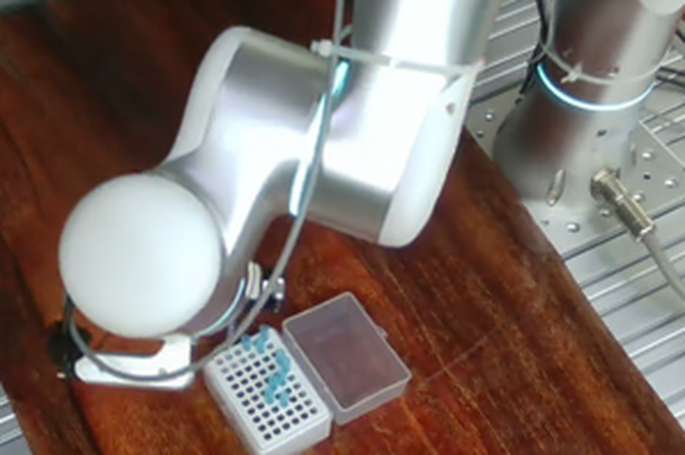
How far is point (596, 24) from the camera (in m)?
0.994
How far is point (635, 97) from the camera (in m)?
1.076
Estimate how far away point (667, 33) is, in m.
1.007
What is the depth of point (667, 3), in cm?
96.0
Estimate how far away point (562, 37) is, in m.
1.040
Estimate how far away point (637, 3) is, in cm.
95.5
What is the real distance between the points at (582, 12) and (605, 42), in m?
0.036
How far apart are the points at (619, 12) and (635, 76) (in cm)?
9.0
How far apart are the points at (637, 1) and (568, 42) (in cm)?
9.3
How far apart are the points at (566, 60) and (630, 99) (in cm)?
8.2
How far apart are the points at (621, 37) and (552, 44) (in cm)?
8.4
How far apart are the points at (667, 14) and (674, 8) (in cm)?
0.8
